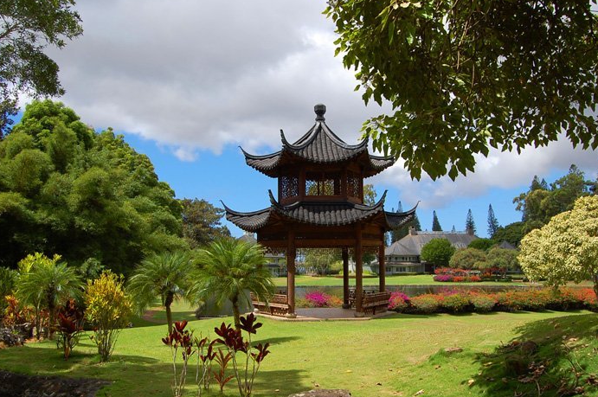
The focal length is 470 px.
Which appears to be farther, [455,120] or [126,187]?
[126,187]

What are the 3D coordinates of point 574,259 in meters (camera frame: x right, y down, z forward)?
(9.56, 2.10, 16.14)

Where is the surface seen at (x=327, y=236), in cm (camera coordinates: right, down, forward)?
(119, 158, 1955)

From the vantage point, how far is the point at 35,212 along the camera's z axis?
62.6ft

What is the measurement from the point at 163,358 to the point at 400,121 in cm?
852

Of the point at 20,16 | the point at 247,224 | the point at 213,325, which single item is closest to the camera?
the point at 20,16

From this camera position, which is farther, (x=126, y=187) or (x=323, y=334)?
(x=126, y=187)

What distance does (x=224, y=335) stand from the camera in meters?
7.09

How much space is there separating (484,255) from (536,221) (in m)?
10.7

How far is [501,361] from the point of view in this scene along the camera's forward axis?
24.0 feet

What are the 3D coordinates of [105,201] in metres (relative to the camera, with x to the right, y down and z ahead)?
(-8.21, 0.15, 20.37)

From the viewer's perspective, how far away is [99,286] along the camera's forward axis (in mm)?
10444

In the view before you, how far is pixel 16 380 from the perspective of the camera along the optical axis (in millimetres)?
9872

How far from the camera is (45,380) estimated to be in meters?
9.51

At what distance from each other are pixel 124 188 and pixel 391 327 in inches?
589

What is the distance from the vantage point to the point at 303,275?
7880 centimetres

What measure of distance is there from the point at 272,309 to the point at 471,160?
14588mm

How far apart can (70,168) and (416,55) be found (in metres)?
19.4

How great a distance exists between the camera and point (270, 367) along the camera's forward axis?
10.4m

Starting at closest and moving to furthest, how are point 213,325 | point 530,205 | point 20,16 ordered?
1. point 20,16
2. point 213,325
3. point 530,205

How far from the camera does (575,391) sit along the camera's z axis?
18.6 feet

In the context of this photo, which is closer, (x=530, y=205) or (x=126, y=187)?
(x=126, y=187)

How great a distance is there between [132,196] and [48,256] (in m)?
10.8
